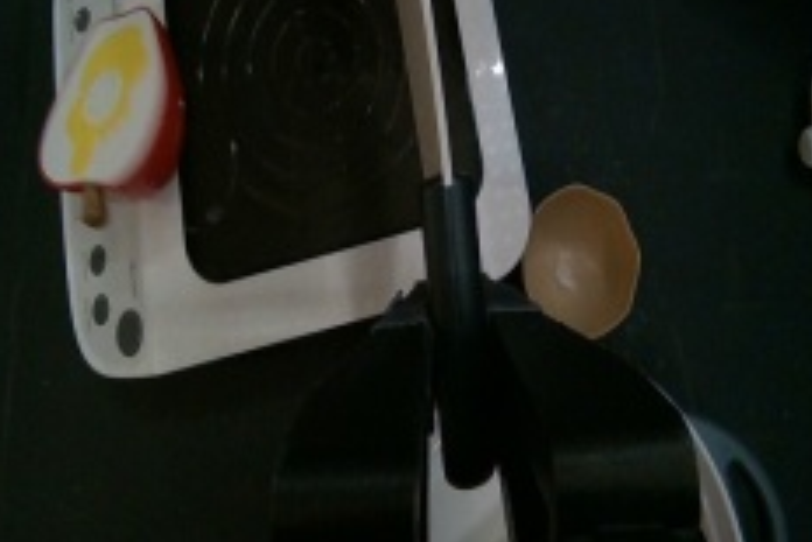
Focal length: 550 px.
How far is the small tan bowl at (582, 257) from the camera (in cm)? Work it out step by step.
Real span ≈ 4.2 cm
Opposite edges: (526, 247), (638, 273)
Apparent span = √((638 - 526)² + (273 - 247)²) = 115 px
Distance = focal length × real span / apparent span = 550 × 4.2 / 115 = 20.1 cm
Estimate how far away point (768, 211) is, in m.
0.228
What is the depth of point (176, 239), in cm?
20.0
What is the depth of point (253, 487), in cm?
21.0
